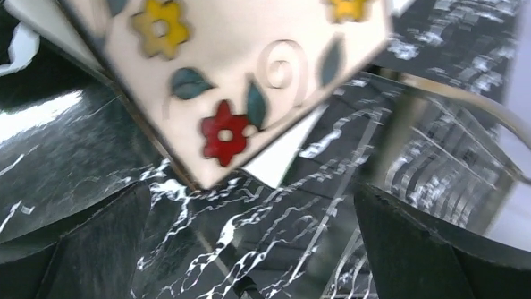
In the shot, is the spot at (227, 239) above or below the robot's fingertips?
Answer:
In the shot, the spot at (227, 239) is below the robot's fingertips.
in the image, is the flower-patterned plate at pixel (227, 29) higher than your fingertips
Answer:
Yes.
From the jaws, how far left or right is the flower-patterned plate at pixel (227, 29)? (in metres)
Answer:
I'd say 0.018 m to the left.
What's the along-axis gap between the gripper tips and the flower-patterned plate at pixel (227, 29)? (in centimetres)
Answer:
Approximately 10.9 cm.
